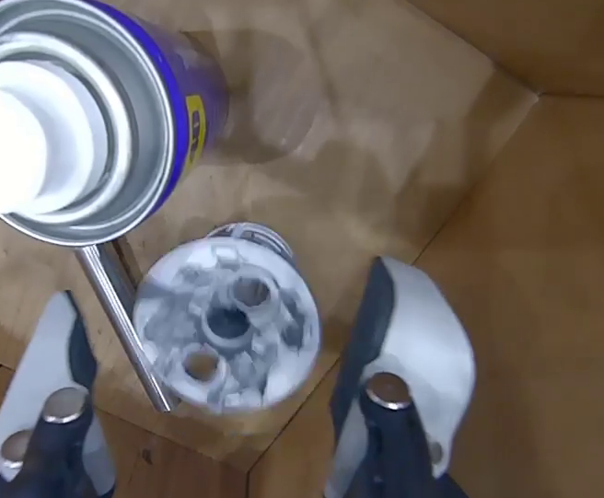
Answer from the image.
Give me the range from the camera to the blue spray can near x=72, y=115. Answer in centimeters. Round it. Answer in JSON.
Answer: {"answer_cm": 6}
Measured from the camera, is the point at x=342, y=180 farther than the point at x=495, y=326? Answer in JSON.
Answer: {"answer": true}
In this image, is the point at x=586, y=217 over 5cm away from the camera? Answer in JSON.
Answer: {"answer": true}
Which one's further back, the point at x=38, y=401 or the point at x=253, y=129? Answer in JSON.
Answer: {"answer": "point at x=253, y=129"}
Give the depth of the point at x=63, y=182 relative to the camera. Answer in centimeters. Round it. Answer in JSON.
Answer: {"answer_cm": 7}
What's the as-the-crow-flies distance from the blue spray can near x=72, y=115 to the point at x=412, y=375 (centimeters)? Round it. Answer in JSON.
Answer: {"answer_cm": 8}
